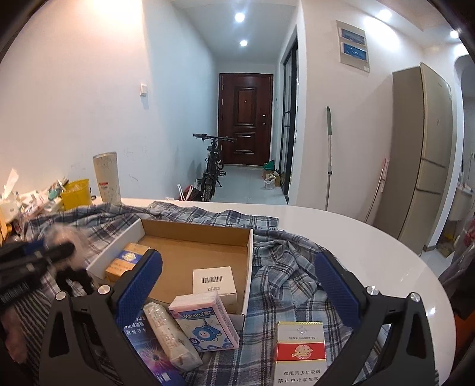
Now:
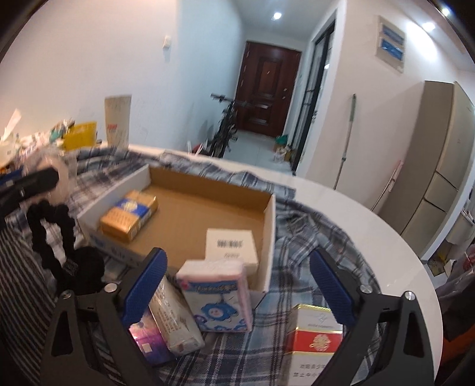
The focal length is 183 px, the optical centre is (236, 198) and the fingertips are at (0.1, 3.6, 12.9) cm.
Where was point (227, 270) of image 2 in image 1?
[203, 299]
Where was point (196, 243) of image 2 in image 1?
[186, 281]
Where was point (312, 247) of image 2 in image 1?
[292, 270]
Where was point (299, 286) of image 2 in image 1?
[281, 307]
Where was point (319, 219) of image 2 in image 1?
[298, 243]
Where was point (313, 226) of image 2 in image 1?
[294, 250]
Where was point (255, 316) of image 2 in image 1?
[242, 336]
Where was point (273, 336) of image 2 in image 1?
[261, 351]
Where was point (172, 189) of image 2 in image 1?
[163, 237]
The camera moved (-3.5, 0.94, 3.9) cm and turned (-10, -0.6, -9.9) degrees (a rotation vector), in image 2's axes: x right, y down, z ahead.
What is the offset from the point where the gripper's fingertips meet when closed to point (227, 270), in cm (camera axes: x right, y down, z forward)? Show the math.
In image 1: (203, 299)
Lens distortion: too large to triangulate
Depth ≈ 12.3 cm
Right of the camera ≈ -0.7 cm
Down from the camera ≈ 5.1 cm
Offset = (right, down, depth) - fingertips = (-0.7, 5.1, 12.3) - (0.1, 3.6, 12.9) = (-0.8, 1.5, -0.6) cm
Would the fingertips close on that exact spot? maybe
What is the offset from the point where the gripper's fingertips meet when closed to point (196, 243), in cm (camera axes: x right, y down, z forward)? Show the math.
In image 1: (186, 281)
Lens distortion: too large to triangulate
Depth ≈ 23.6 cm
Right of the camera ≈ -5.3 cm
Down from the camera ≈ 6.1 cm
Offset = (right, down, depth) - fingertips = (-5.3, 6.1, 23.6) - (0.1, 3.6, 12.9) = (-5.4, 2.5, 10.7) cm
Would the fingertips close on that exact spot? no
